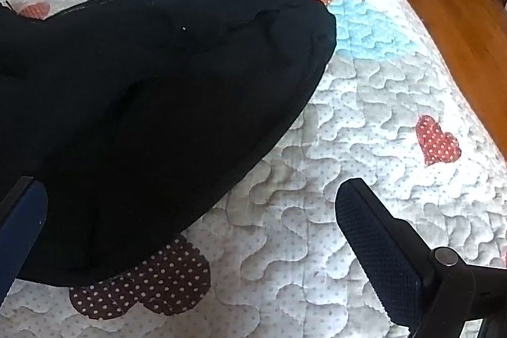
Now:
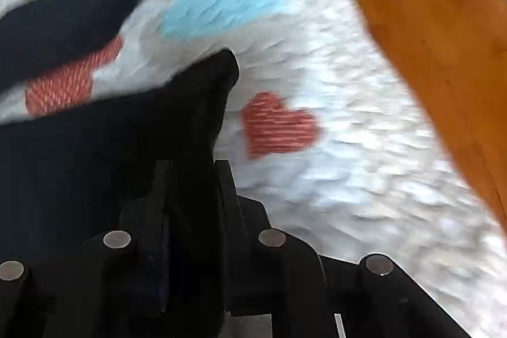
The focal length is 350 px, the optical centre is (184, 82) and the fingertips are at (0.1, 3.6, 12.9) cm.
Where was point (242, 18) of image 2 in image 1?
[394, 52]
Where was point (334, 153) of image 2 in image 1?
[469, 166]
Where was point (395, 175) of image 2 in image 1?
[498, 187]
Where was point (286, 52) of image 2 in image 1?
[429, 86]
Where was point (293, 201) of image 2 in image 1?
[454, 197]
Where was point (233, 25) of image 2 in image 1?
[389, 55]
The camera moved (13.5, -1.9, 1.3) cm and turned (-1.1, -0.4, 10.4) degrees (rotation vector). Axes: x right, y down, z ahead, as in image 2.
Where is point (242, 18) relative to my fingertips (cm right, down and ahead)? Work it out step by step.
Same point in image 1: (394, 52)
Lens distortion: too large to triangulate
Estimated depth: about 25.0 cm
Right of the camera = (x - centre x) * depth / focal length = (242 - 184) * 25.0 / 350 = 4.1 cm
Down from the camera = (y - centre y) * depth / focal length = (18 - 82) * 25.0 / 350 = -4.6 cm
From the fingertips = (right, down, depth) - fingertips = (4.1, -4.6, 25.0) - (0.1, 3.6, 12.9) = (4.0, -8.2, 12.1) cm
Between the fingers? no
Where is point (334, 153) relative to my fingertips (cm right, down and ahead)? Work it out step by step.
Same point in image 1: (469, 166)
Lens distortion: too large to triangulate
Estimated depth: about 17.0 cm
Right of the camera: about 7.9 cm
Down from the camera: about 3.7 cm
From the fingertips = (right, down, depth) - fingertips = (7.9, 3.7, 17.0) - (0.1, 3.6, 12.9) = (7.8, 0.1, 4.1) cm
Between the fingers? no
